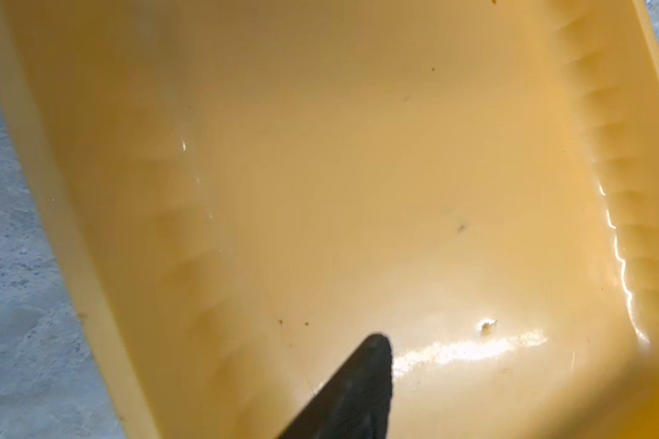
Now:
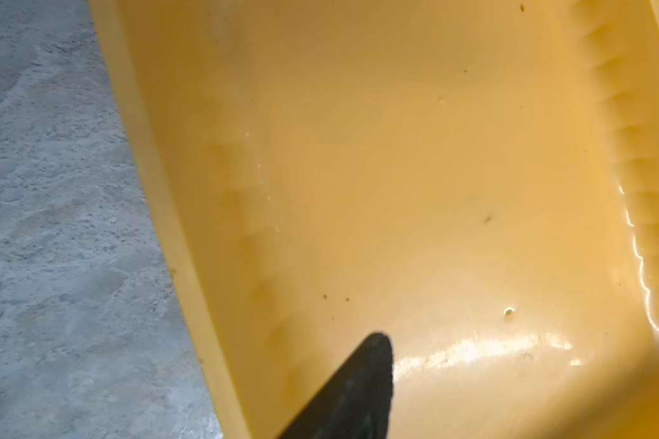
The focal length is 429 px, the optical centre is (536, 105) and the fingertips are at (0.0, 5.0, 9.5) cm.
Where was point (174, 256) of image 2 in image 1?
[82, 297]
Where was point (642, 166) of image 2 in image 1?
[623, 165]
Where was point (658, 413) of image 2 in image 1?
[649, 417]
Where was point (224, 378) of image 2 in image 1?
[150, 434]
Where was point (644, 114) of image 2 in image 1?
[624, 110]
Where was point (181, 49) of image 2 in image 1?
[97, 51]
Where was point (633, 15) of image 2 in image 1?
[612, 7]
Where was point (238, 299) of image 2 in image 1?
[172, 336]
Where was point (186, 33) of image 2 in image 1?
[103, 32]
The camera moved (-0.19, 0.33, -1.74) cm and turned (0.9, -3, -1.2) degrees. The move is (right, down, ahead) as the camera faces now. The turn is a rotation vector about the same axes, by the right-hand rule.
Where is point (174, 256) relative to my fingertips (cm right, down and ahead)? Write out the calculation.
Match in image 1: (82, 297)
Lens distortion: small
With the camera's turn undone = (82, 297) rotated by (-0.9, 3, 1.2) degrees = (121, 286)
Disparity in x = 121 - 174 = -53 px
Pixels from centre = 121 - 536 = -415 px
Depth = (focal length * move right - pixels from centre * move ahead) / disparity = (429 * (-0.19) - (-415) * (-1.74)) / (-53) = (-81.51 - 722.1) / (-53) = -803.61 / (-53) = 15.2 cm
Right of the camera ~ -12.9 cm
Down from the camera ~ 5.0 cm
Offset = (right, down, depth) - fingertips = (-12.9, 5.0, 15.2) - (0.0, 5.0, 9.5) = (-12.9, 0.0, 5.7) cm
Between the fingers? no
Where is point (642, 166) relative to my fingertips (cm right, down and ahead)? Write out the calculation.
Match in image 1: (623, 165)
Lens distortion: small
With the camera's turn undone = (623, 165) rotated by (-0.9, 3, 1.2) degrees = (646, 175)
Disparity in y = 175 - 166 = 9 px, too small to triangulate
Estimated depth ~ 29.0 cm
Right of the camera ~ 7.2 cm
Down from the camera ~ 3.9 cm
Offset = (right, down, depth) - fingertips = (7.2, 3.9, 29.0) - (0.0, 5.0, 9.5) = (7.2, -1.1, 19.5) cm
Between the fingers? no
